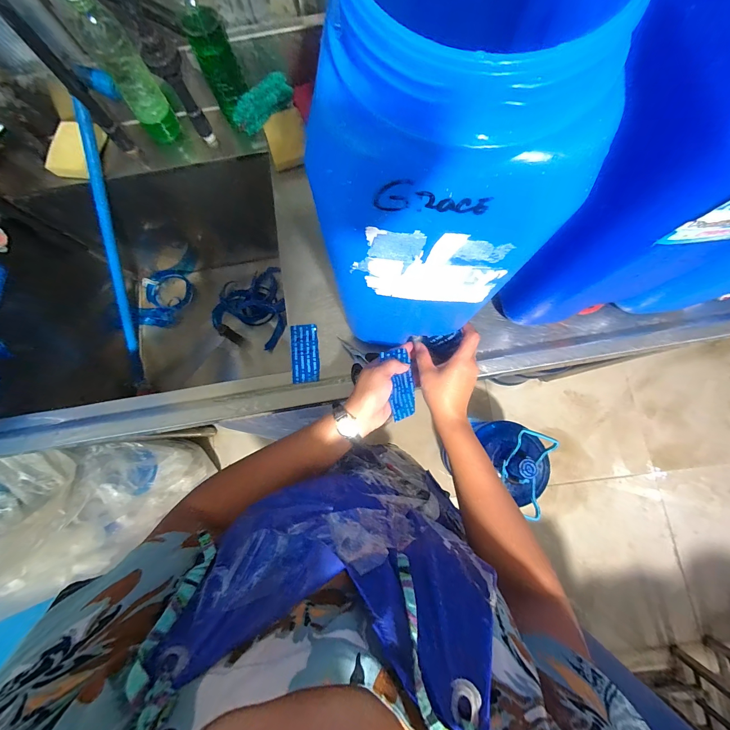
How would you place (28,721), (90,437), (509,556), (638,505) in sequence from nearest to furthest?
1. (28,721)
2. (509,556)
3. (90,437)
4. (638,505)

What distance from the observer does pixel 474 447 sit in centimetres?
40.0

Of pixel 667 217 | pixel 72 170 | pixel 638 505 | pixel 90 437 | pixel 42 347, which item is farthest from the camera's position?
pixel 638 505

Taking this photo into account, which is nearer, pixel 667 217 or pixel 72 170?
pixel 667 217

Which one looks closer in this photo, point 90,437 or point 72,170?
point 90,437

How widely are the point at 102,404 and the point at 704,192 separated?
0.76 meters

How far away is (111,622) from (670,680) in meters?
1.74

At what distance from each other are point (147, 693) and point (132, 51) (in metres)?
0.77

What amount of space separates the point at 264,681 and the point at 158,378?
93.4 cm

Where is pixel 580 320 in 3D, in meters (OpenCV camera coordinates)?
(0.351, -0.072, 0.511)

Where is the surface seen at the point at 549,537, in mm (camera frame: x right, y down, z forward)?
(718, 672, 1219)

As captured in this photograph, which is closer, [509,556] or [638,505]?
[509,556]

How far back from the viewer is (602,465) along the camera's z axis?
1.25 m

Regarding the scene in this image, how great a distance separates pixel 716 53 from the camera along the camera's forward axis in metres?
0.18

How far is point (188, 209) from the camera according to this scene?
868 mm

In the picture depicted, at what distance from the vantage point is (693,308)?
1.768 ft

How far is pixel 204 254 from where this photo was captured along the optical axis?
0.94 m

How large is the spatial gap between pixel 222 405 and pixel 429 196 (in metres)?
0.46

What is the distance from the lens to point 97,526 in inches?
32.38

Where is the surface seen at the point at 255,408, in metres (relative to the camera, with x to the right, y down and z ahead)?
(-0.174, 0.068, 0.498)

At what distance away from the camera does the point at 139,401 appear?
0.52 meters

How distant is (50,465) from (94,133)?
70.4cm

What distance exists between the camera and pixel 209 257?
943 millimetres
